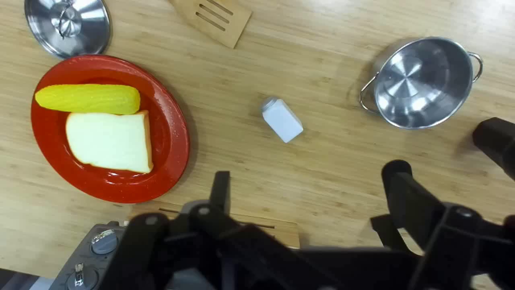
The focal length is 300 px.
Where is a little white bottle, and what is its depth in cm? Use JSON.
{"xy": [283, 120], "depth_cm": 44.7}
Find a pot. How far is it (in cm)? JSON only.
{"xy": [424, 82], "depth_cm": 43.4}
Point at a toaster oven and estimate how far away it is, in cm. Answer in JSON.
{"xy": [86, 258], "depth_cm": 44.8}
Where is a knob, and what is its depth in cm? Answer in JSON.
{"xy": [104, 243], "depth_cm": 46.8}
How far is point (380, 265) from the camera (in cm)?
8.9
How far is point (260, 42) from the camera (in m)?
0.435
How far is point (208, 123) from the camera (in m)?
0.498
